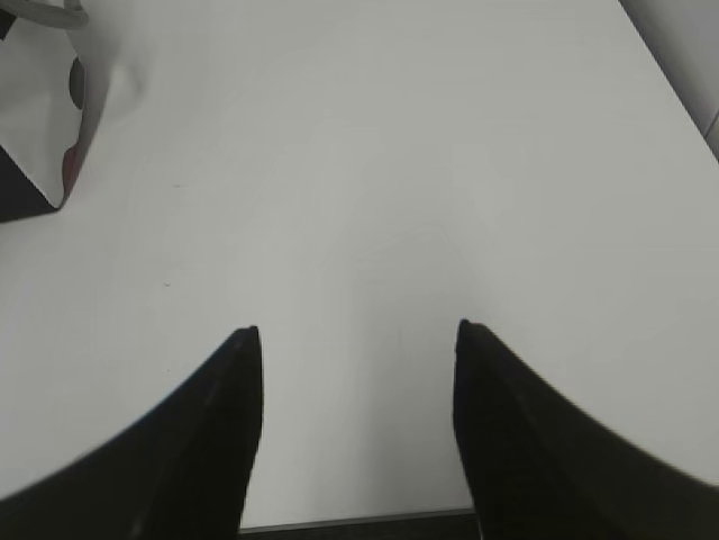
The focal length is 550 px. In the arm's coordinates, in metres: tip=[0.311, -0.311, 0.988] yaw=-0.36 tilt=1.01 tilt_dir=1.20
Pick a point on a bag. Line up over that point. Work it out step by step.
Bag: pixel (41, 66)
Where the gripper would land: (344, 516)
Error right in the picture ≈ -0.238 m
Error up in the picture ≈ 0.318 m
Picture right, in the arm's axes = (cos(yaw), sin(yaw)) = (cos(-0.36), sin(-0.36)) = (0.936, -0.352)
Picture up, in the arm's axes = (-sin(yaw), cos(yaw)) = (0.352, 0.936)
Move = error right × picture right + error up × picture up = -0.238 × (0.936, -0.352) + 0.318 × (0.352, 0.936) = (-0.111, 0.381) m
Target = tip + move = (0.311, -0.311) + (-0.111, 0.381) = (0.200, 0.070) m
Length of the move = √((-0.111)² + 0.381²) = 0.397 m
Lined up to begin with (within 0.02 m)? 0.397 ≥ 0.02, so no
